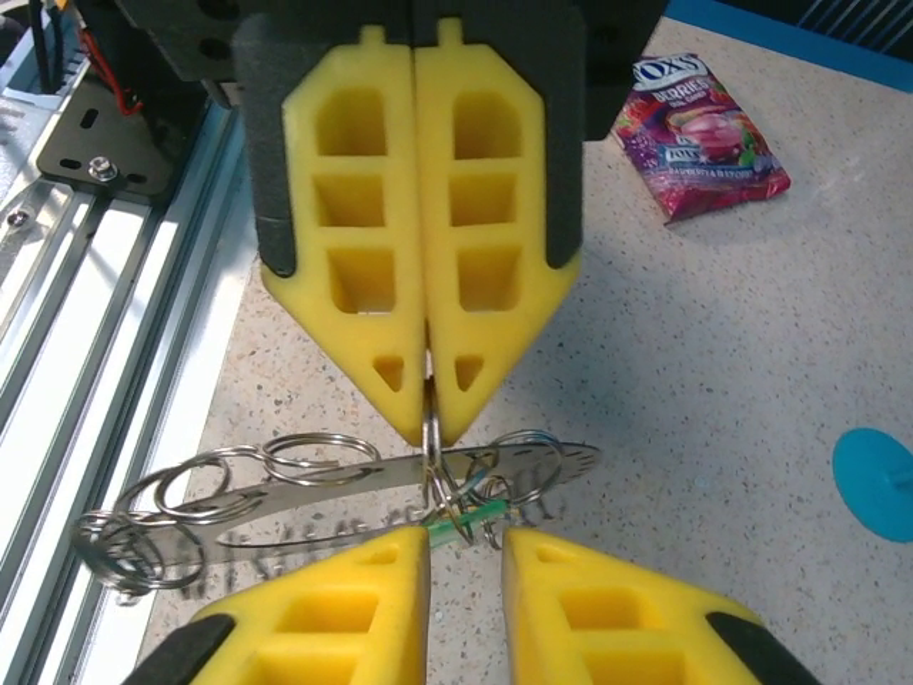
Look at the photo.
Is 'go left' good advice for getting the gripper to the metal rail @ column 86, row 286, judging by the camera view? Answer: Yes
Would moving the metal rail @ column 86, row 286 rightward in the camera view bring it horizontally closer to the purple candy packet @ column 699, row 136? Answer: Yes
